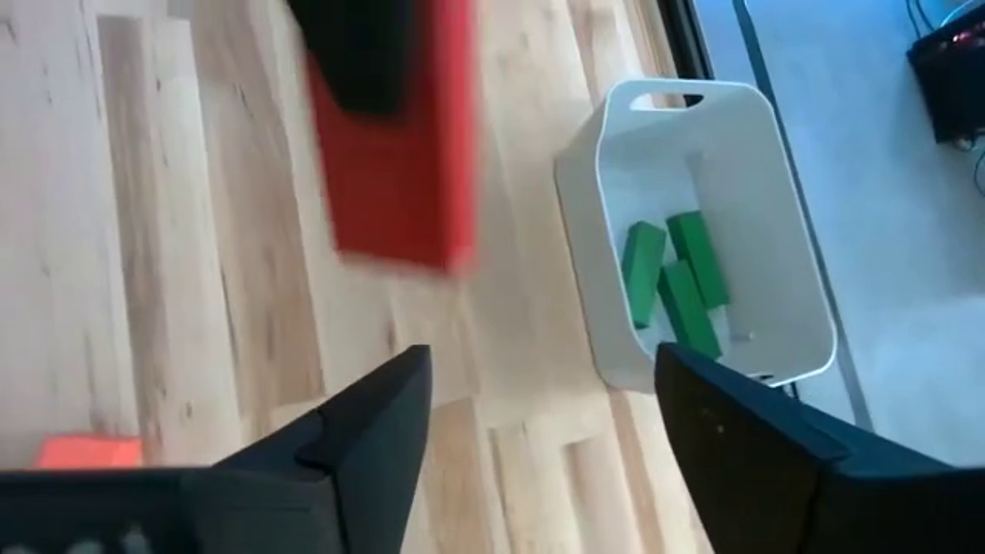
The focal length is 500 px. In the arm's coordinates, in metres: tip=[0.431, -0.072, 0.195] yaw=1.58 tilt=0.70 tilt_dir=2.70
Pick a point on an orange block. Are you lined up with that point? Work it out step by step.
Orange block: at (80, 451)
Where the gripper would land if lowered straight down: (402, 392)
Gap right in the image ≈ -0.139 m
Gap up in the image ≈ -0.028 m
Image right, in the arm's axes = (cos(yaw), sin(yaw)) = (cos(1.58), sin(1.58)) = (-0.009, 1.000)
Image up, in the arm's axes = (-sin(yaw), cos(yaw)) = (-1.000, -0.009)
Move = gap right · image right + gap up · image up = -0.139 · (-0.009, 1.000) + (-0.028) · (-1.000, -0.009) = (0.029, -0.139) m
New position = tip + move = (0.431, -0.072) + (0.029, -0.139) = (0.460, -0.211) m
Distance to move = √(0.029² + (-0.139)²) = 0.142 m
Lined up (within 0.02 m)? 0.142 ≥ 0.02, so no
